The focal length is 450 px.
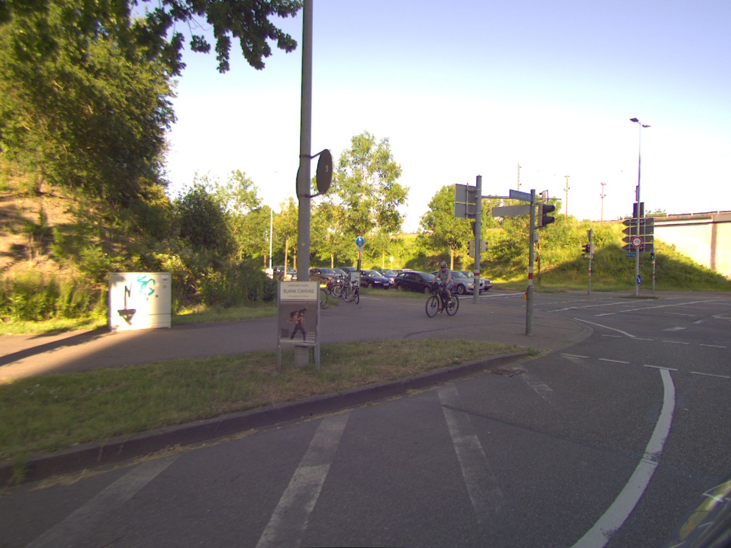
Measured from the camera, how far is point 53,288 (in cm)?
1000

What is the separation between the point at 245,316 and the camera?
11480mm

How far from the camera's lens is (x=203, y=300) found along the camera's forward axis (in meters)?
13.7

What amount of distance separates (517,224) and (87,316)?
3991 centimetres

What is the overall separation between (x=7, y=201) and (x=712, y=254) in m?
54.0

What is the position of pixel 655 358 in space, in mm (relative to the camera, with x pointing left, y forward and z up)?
(-5150, 8237, -1437)

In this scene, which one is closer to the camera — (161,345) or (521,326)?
(161,345)

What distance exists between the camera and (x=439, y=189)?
5087cm

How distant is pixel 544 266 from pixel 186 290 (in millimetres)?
43242

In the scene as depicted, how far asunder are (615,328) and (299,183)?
10.9 m

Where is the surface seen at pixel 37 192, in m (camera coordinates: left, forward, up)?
(11.12, 15.05, 2.65)

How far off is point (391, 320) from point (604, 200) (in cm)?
7221

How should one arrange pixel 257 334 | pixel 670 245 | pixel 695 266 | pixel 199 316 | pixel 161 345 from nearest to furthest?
pixel 161 345 → pixel 257 334 → pixel 199 316 → pixel 695 266 → pixel 670 245

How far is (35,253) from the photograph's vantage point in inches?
463

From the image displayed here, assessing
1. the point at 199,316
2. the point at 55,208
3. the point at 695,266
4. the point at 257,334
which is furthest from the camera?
the point at 695,266

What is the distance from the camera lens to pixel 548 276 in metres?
46.8

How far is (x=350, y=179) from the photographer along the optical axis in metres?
26.7

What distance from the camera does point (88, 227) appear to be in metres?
14.2

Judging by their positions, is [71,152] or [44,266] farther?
[71,152]

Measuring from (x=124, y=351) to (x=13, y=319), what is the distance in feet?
14.0

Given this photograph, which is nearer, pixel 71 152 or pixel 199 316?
pixel 199 316

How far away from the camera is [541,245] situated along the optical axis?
168 ft

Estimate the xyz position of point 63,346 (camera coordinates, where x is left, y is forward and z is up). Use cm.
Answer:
(473, 698, -109)
